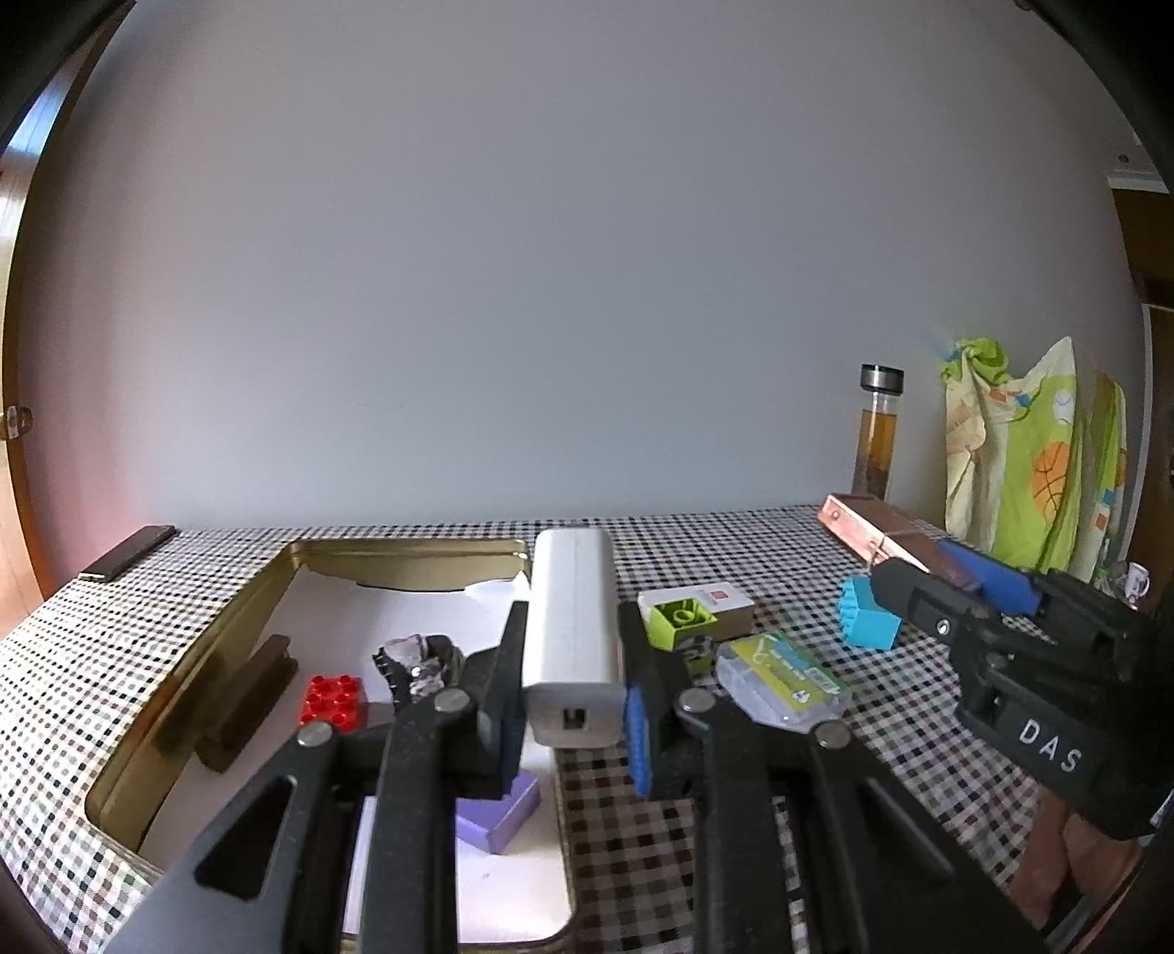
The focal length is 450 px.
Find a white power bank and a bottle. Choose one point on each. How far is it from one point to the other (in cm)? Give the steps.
White power bank: pixel (572, 674), depth ≈ 8.5 cm
Bottle: pixel (882, 382), depth ≈ 45.9 cm
Gap across the image ≈ 43.6 cm
Depth gap = 45.9 - 8.5 = 37.4 cm
Total distance = √(gap across the image² + depth gap²) = √(43.6² + 37.4²) = 57.4 cm
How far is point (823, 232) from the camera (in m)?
0.477
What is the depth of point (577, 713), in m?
0.089
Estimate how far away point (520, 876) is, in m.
0.126
